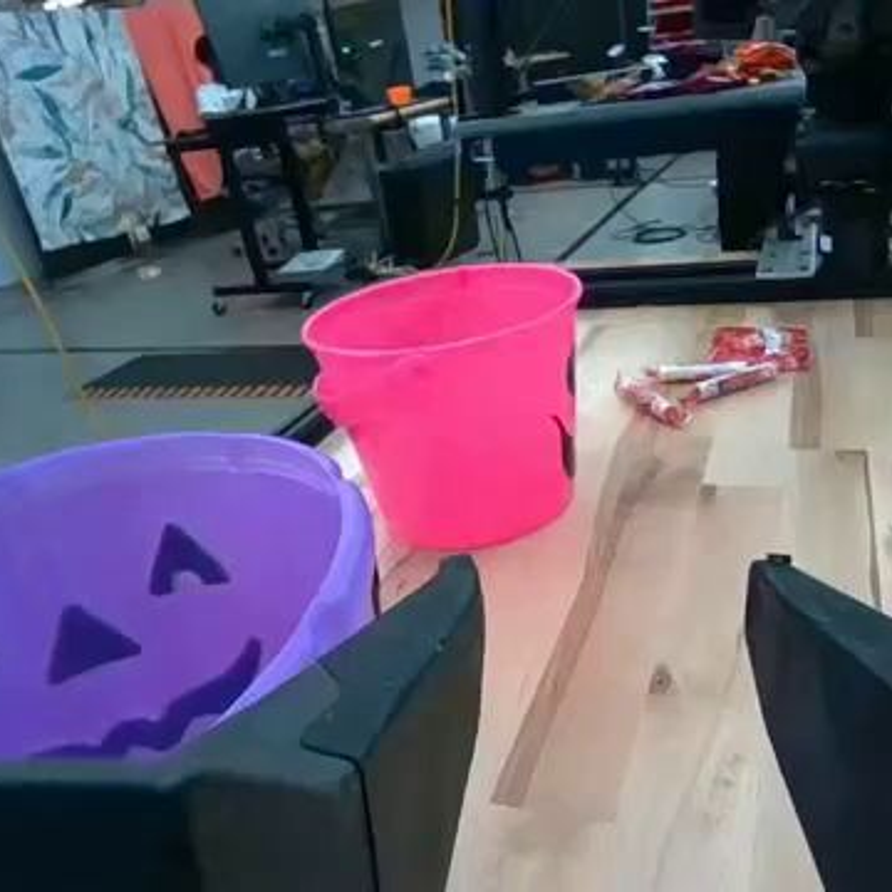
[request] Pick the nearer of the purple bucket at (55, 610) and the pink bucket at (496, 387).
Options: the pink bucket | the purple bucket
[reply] the purple bucket
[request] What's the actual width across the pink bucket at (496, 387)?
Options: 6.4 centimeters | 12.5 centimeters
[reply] 12.5 centimeters
